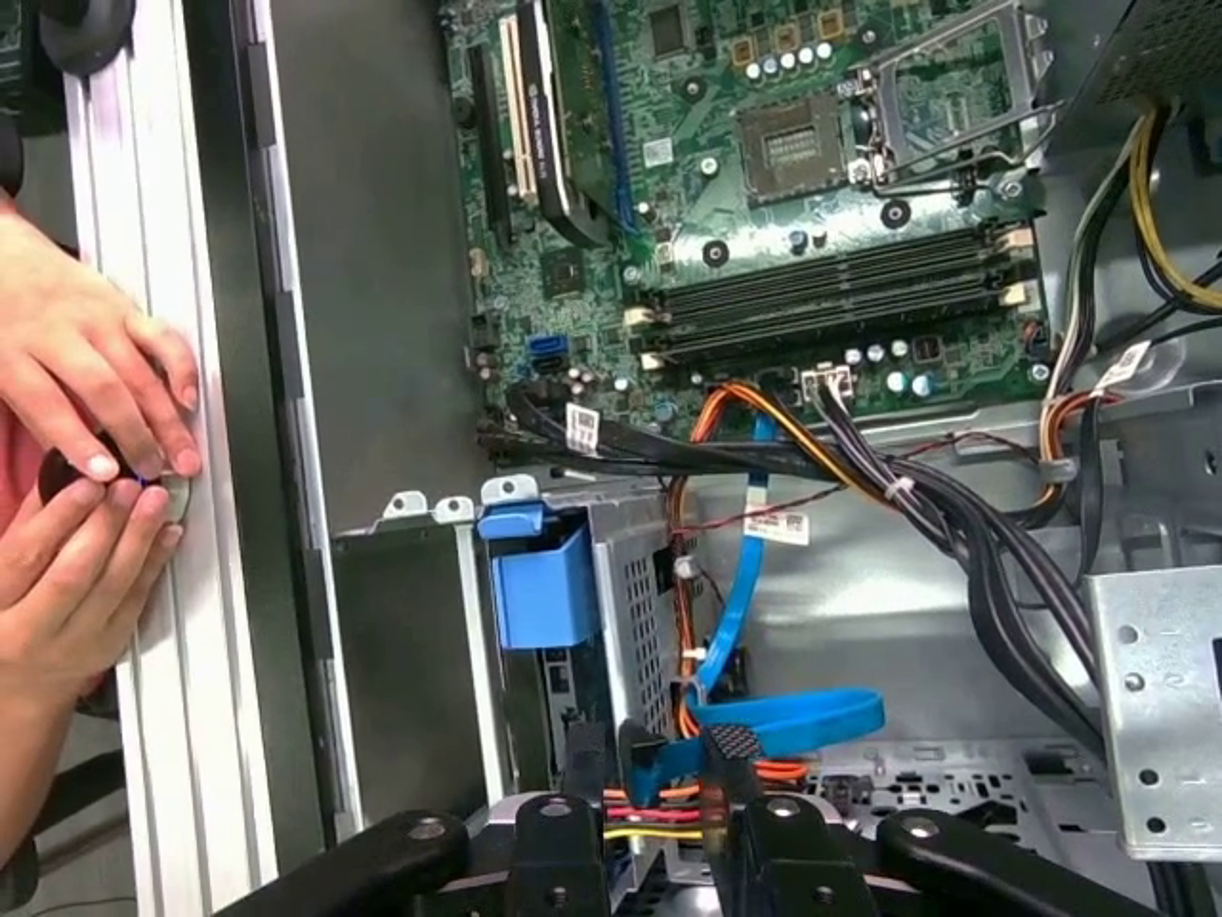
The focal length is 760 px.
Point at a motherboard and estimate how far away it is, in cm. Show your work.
Location: (774, 191)
Endpoints: (466, 219), (1037, 209)
Span in pixels = √((1037 − 466)² + (219 − 209)²) = 571 px
True span ≈ 25.4 cm
Distance = focal length × true span / span in pixels = 760 × 25.4 / 571 = 33.8 cm
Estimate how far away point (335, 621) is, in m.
0.22
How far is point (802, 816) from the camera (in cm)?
11.1
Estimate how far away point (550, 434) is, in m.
0.29
